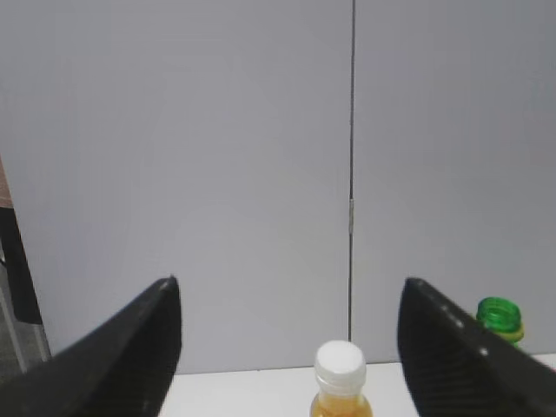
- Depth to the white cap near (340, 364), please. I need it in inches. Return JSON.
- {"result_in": 12.0}
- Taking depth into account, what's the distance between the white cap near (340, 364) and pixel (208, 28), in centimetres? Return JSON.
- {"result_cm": 32.7}
